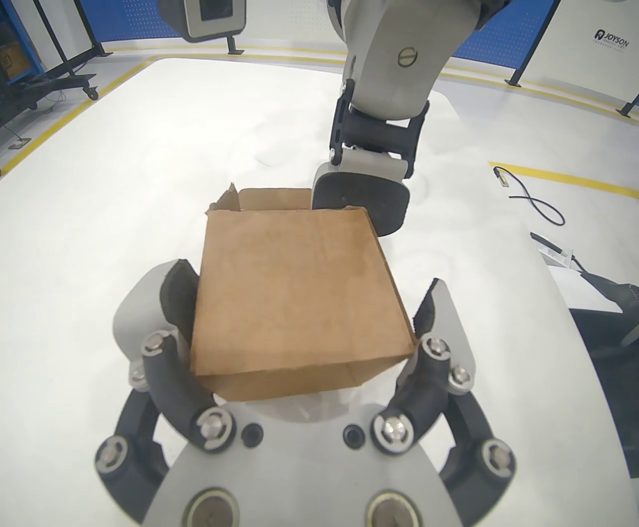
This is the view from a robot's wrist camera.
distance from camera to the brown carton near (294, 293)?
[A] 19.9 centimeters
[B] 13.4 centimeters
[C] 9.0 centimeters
C
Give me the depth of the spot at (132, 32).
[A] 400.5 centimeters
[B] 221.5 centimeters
B
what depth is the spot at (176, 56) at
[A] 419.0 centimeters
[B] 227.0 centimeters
B
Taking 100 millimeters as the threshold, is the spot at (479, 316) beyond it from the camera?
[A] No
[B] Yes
B
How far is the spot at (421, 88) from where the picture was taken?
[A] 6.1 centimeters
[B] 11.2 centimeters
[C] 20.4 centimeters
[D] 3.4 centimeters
B
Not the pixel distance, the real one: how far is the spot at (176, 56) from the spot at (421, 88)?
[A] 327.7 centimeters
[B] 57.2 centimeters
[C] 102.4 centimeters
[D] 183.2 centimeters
A
